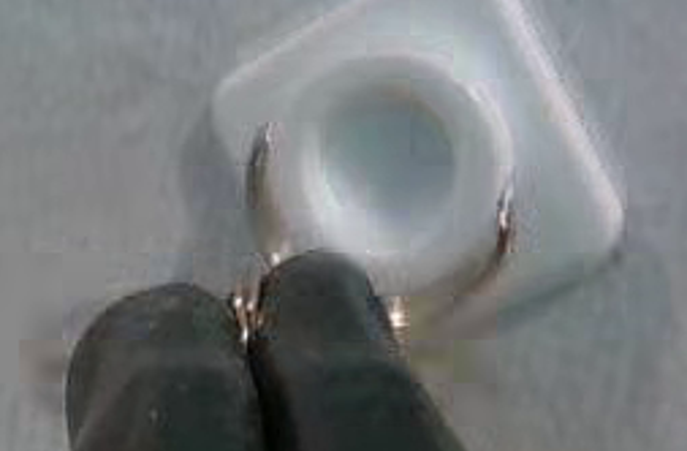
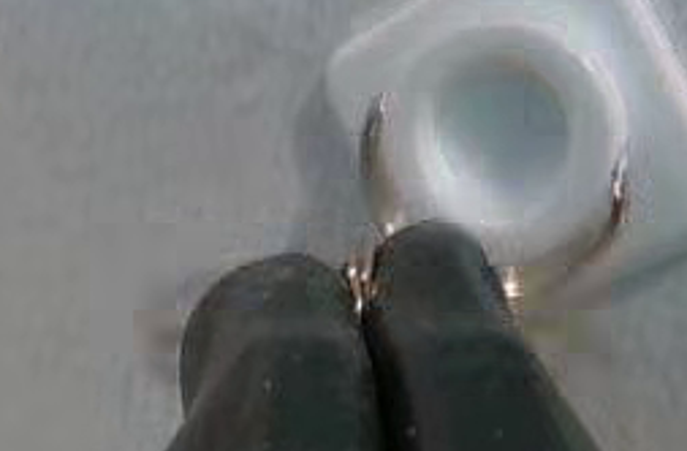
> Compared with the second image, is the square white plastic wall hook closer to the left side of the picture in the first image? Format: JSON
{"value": "yes"}
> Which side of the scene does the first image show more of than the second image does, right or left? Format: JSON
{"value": "right"}
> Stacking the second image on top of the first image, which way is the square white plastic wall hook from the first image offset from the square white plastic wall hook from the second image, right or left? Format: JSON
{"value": "left"}
